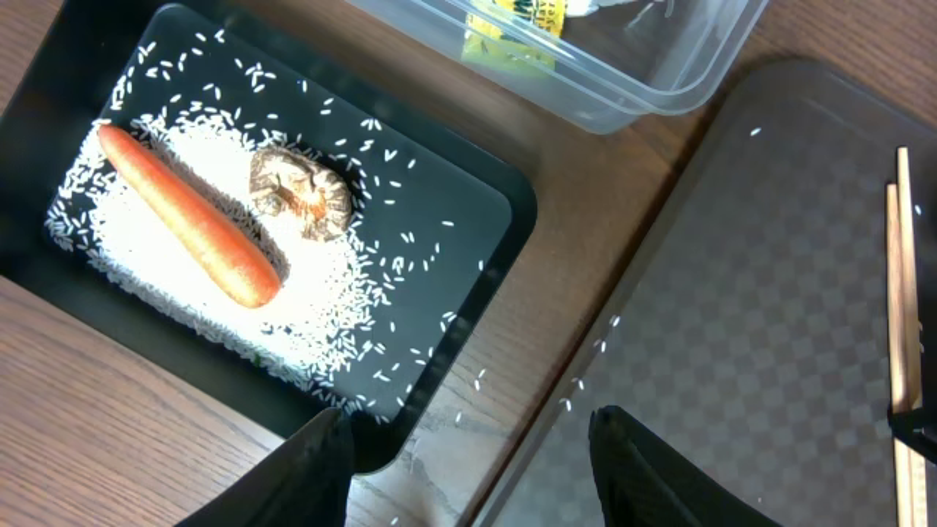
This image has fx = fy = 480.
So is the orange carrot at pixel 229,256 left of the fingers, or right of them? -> left
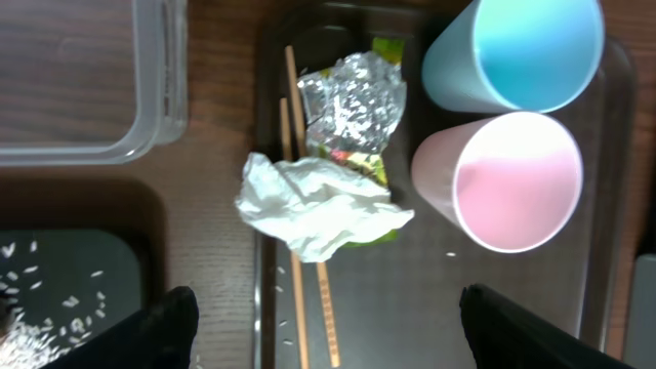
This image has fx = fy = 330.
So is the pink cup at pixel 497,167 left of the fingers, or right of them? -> right
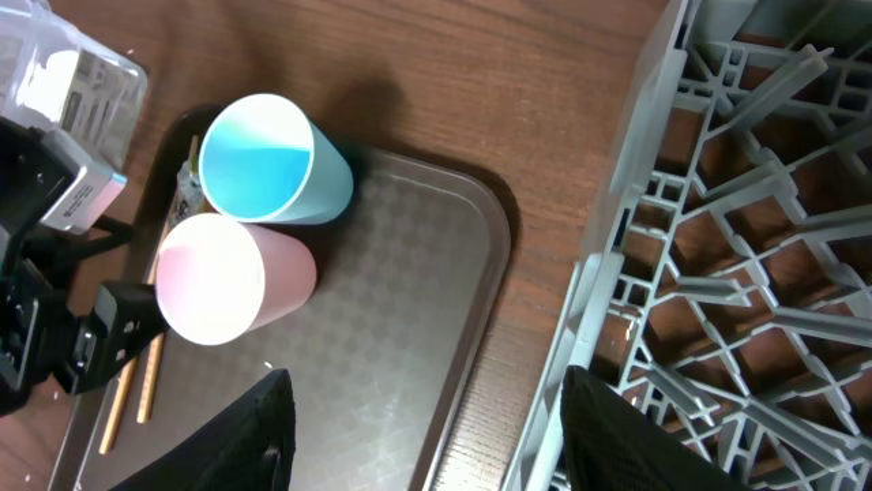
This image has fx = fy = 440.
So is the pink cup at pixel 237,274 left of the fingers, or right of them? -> left
